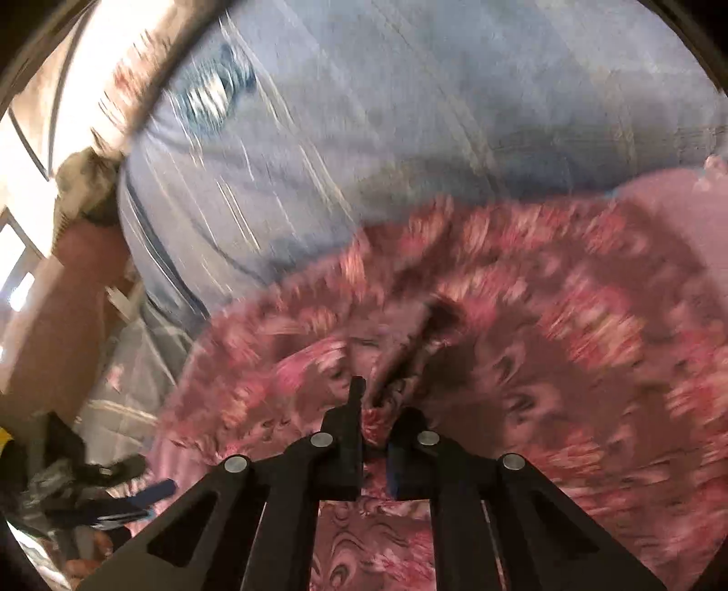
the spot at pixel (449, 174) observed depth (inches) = 9
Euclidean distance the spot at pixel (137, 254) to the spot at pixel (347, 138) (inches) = 21
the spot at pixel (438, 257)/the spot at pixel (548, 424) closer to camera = spot at pixel (548, 424)
